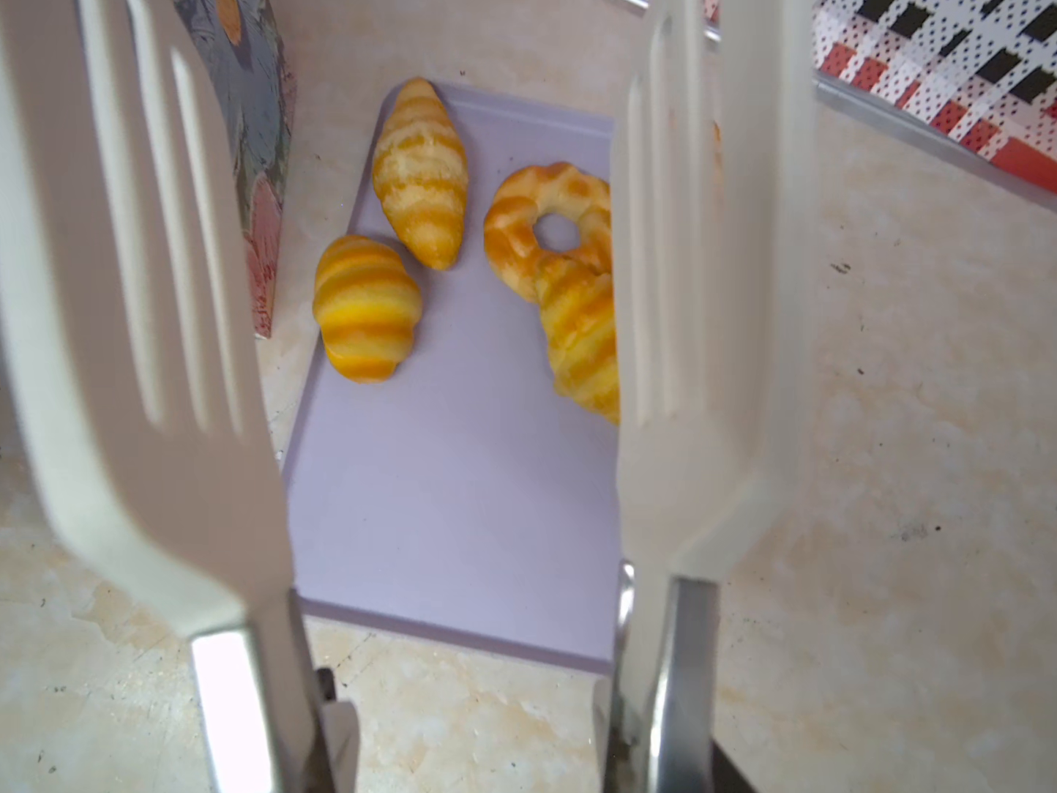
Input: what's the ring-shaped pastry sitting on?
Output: it's on the flat light purple tray.
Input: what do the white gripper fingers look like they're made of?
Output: they look like they're made of plastic.
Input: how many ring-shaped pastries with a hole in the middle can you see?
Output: there's just one.
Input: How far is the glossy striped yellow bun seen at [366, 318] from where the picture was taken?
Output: 30.1 centimetres
